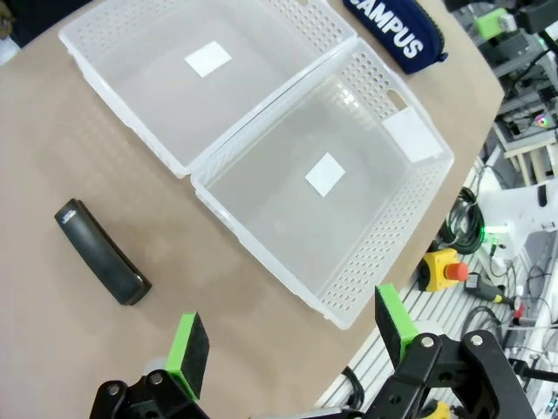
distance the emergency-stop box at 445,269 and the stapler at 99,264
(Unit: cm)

61.0

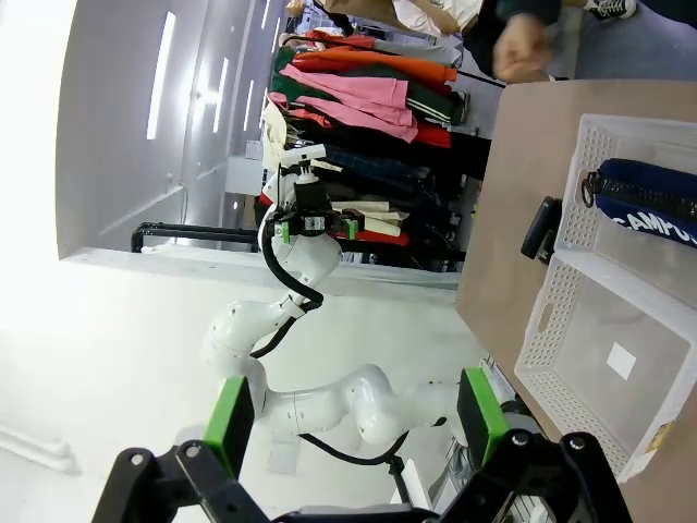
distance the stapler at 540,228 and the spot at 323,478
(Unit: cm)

222.1

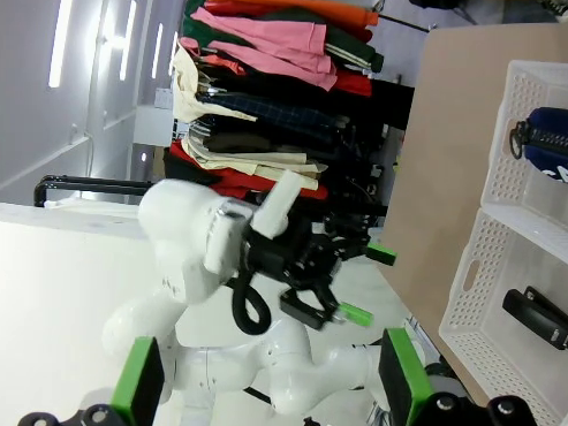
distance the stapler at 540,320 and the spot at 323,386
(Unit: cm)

56.2

